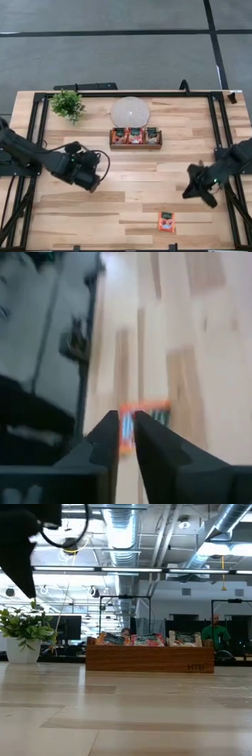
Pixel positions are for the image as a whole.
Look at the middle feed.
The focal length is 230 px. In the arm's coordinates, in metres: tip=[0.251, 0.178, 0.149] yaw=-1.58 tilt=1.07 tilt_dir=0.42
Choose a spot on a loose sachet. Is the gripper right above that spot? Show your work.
Loose sachet: at (126, 428)
Where the gripper would land: (217, 470)
Gap right in the image ≈ -0.098 m
Gap up in the image ≈ 0.063 m
Image right, in the arm's axes = (cos(yaw), sin(yaw)) = (cos(-1.58), sin(-1.58)) = (-0.009, -1.000)
Image up, in the arm's axes = (-sin(yaw), cos(yaw)) = (1.000, -0.009)
Move = gap right × image right + gap up × image up = -0.098 × (-0.009, -1.000) + 0.063 × (1.000, -0.009) = (0.064, 0.097) m
Goal = tip + move = (0.251, 0.178) + (0.064, 0.097) = (0.315, 0.275) m
Length of the move = √(0.064² + 0.097²) = 0.116 m
Lined up (within 0.02 m)? 0.116 ≥ 0.02, so no
